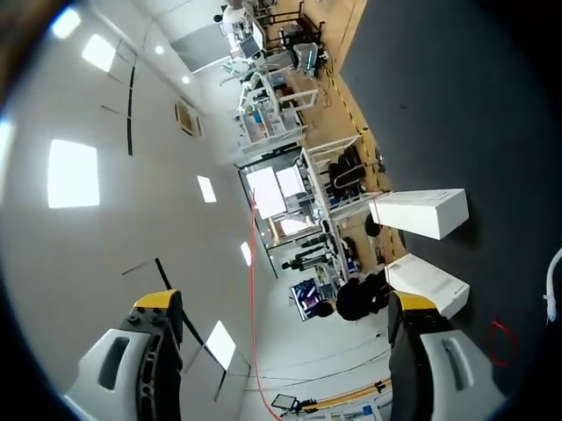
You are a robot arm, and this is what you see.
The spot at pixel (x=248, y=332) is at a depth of 308.2 centimetres.
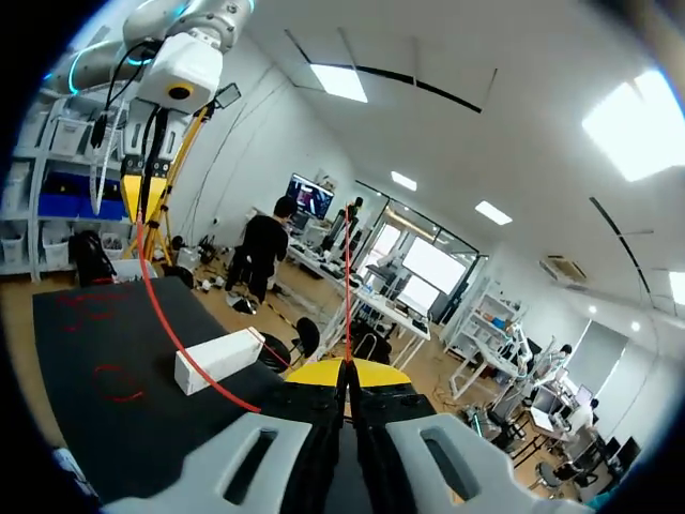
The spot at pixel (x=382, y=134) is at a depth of 295.3 centimetres.
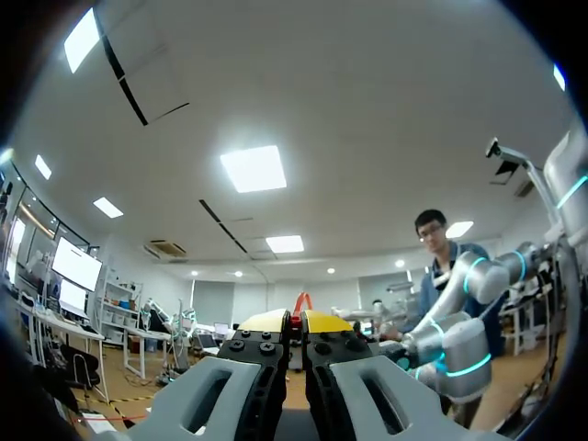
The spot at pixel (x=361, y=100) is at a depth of 124.9 centimetres.
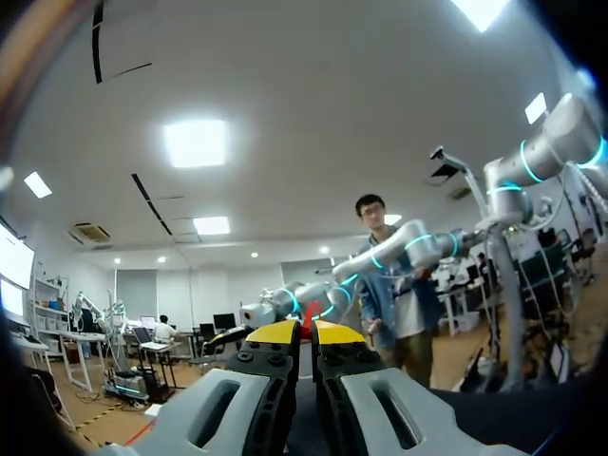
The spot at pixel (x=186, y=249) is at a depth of 358.9 centimetres.
